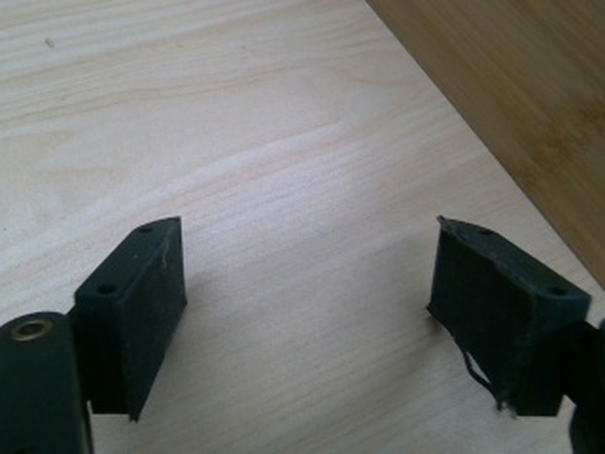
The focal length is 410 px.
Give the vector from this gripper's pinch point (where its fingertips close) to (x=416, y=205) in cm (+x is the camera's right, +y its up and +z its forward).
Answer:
(3.2, 1.4, 1.0)

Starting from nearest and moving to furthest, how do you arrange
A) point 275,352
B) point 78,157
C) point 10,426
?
point 10,426 < point 275,352 < point 78,157

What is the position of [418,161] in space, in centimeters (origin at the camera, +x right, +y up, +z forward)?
(3.6, 2.1, 13.2)

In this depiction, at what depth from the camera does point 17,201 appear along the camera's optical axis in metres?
0.112

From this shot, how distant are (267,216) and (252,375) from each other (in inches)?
1.71

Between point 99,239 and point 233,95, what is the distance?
0.211ft

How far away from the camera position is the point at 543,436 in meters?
0.097

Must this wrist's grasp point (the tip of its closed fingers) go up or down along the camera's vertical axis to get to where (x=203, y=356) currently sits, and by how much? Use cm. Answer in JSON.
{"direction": "down", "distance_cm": 2.4}

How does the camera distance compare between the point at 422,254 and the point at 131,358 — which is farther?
the point at 422,254

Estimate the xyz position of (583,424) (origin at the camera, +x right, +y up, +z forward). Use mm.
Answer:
(43, -30, 65)

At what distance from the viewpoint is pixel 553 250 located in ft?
0.398

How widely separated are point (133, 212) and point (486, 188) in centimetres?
10.6

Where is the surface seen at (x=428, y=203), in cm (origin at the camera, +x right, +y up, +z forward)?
(3.7, 0.7, 12.5)

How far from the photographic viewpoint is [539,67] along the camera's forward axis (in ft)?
0.364

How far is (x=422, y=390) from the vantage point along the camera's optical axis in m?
0.100

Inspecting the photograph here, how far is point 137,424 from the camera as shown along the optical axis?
0.295 feet

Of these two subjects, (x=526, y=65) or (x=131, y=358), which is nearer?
(x=131, y=358)

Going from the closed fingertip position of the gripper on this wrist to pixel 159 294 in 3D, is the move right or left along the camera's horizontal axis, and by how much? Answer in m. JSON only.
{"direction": "left", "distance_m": 0.030}

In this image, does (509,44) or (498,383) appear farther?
(509,44)

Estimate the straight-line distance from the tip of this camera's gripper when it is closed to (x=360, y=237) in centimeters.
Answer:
1.5

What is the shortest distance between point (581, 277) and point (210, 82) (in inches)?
5.04

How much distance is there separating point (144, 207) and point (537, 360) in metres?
0.099

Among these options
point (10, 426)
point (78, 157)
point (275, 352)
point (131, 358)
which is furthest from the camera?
point (78, 157)

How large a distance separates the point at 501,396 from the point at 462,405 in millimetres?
28

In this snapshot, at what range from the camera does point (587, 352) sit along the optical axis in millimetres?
66

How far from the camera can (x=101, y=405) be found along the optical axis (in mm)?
66

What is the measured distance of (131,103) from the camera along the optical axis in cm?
13.2
